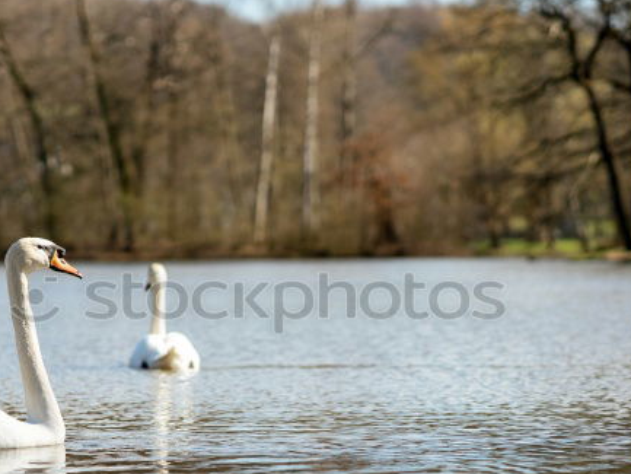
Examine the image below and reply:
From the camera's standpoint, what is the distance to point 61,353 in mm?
21475

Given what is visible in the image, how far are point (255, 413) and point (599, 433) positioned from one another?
3215mm

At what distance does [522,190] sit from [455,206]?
1208 cm

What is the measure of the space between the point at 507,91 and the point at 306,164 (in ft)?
34.3

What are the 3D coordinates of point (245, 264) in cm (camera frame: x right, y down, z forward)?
(-276, 109, 6433)

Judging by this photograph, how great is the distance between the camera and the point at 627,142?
59685 mm

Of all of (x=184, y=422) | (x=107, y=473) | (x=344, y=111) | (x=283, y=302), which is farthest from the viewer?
(x=344, y=111)

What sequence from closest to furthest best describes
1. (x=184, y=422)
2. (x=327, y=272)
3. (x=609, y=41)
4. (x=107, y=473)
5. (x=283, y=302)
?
(x=107, y=473), (x=184, y=422), (x=283, y=302), (x=327, y=272), (x=609, y=41)

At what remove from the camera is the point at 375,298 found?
121ft

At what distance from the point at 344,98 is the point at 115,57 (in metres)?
11.6

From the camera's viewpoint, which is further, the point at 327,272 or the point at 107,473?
the point at 327,272

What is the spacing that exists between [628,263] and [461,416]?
43531mm

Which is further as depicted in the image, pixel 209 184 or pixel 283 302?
pixel 209 184

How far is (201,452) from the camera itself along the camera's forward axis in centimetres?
1164

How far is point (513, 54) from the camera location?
2342 inches

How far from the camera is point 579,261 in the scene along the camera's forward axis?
59.2m

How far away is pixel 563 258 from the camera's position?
62671 mm

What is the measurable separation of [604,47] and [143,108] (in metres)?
21.4

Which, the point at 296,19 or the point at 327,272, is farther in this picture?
the point at 296,19

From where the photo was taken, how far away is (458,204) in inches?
2921

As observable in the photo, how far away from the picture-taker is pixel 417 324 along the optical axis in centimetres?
2696

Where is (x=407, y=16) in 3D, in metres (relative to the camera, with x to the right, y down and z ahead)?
(4.08, -9.79, 73.40)

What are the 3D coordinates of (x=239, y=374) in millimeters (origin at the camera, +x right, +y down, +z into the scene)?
(-850, 1537, 18262)
